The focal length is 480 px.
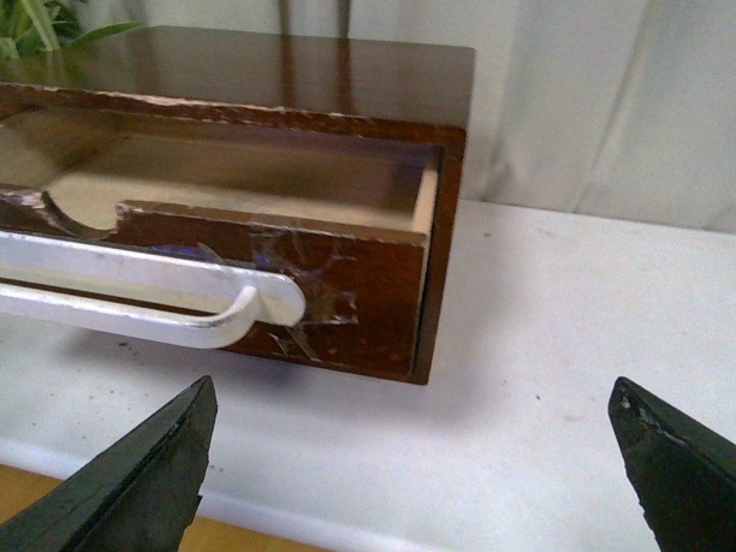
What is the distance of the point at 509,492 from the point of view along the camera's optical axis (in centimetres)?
31.9

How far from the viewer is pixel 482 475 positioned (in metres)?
0.329

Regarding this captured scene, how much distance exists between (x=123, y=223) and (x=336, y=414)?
0.706ft

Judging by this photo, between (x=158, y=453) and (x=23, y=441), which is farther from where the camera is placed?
(x=23, y=441)

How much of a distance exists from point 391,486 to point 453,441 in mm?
60

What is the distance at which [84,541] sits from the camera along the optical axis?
6.1cm

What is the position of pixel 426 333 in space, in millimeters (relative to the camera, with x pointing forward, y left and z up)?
(356, -43, -43)

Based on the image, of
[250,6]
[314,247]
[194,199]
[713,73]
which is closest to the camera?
[314,247]

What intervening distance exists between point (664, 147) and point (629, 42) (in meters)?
0.132

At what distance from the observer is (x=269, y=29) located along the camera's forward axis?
22.48 inches

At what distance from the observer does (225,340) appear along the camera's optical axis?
0.205m

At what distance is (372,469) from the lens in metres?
0.330

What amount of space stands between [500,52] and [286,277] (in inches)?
17.71

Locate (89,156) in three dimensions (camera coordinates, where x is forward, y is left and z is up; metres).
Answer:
(0.427, 0.251, 0.107)

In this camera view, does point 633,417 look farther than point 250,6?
No

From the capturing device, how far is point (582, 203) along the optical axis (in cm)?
63.1

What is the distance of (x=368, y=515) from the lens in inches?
11.93

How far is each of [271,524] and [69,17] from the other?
74.0 centimetres

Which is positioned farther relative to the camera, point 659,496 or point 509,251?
point 509,251

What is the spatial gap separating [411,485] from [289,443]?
92 mm

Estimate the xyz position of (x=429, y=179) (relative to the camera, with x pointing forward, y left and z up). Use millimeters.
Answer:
(286, -37, 57)

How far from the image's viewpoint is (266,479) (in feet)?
1.050

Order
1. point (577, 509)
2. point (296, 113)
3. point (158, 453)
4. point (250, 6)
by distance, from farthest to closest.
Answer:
point (250, 6) > point (577, 509) > point (296, 113) > point (158, 453)
